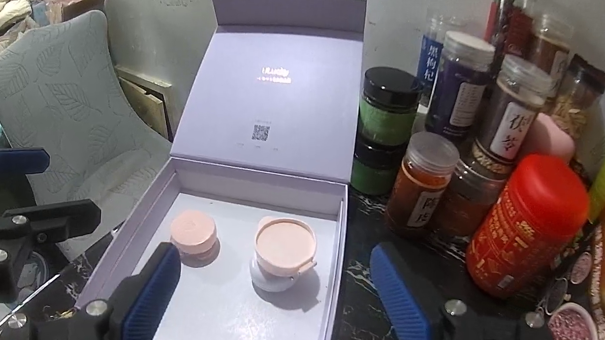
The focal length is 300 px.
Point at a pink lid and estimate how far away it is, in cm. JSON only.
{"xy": [284, 240], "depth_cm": 28.1}
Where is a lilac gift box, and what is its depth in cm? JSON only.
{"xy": [268, 127], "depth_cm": 36.8}
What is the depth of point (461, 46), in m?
0.250
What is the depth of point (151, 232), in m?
0.344
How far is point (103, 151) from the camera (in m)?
0.806
